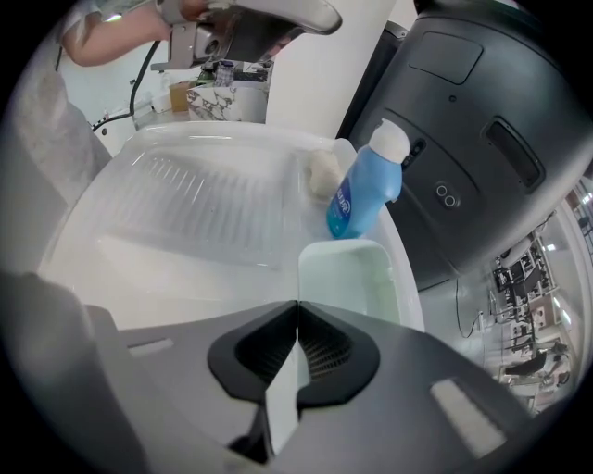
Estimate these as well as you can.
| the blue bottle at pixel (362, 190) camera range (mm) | 105 |
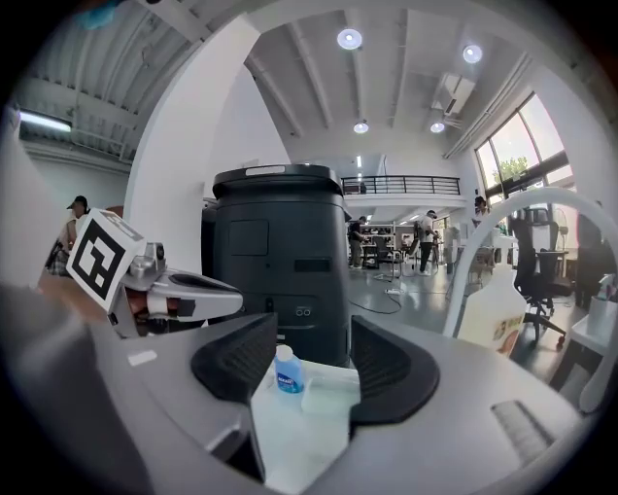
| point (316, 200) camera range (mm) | 486 |
